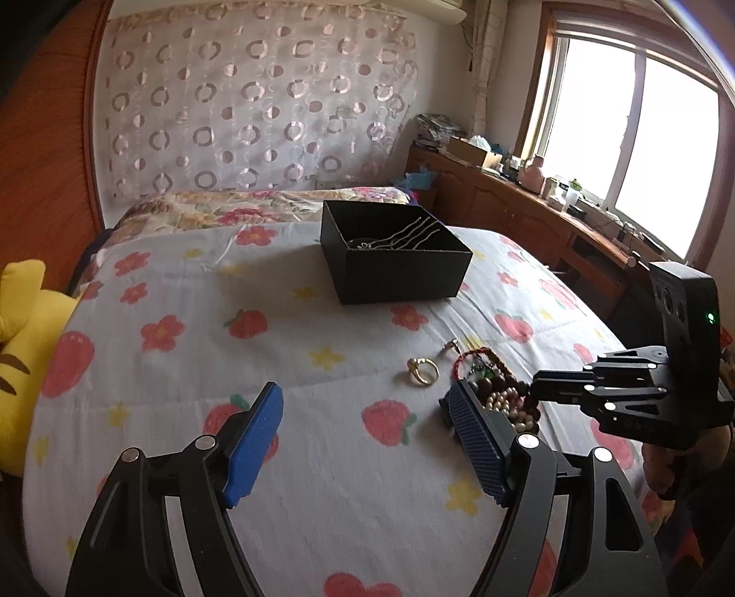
**Length of the straight line joining the surface at (320, 277) and the surface at (265, 230)? Measure in cm.**
13.1 cm

**Guess how far the surface at (236, 418) is from the lens. Measure in cm.**
8.6 cm

**is the camera less than 300 cm away from the surface at (494, 96)
True or false?**
true

**The surface at (268, 338) or the surface at (320, 277): which one is nearer the camera?**
the surface at (268, 338)

**Estimate the real-world distance between the surface at (268, 338) and the surface at (274, 528). Measure in cm.**
14.0 cm

**Camera-to-surface at (274, 528) range? Measure in cm.**
10.9 cm

**i need the depth for the surface at (265, 230)
Measure in cm.**
34.8 cm

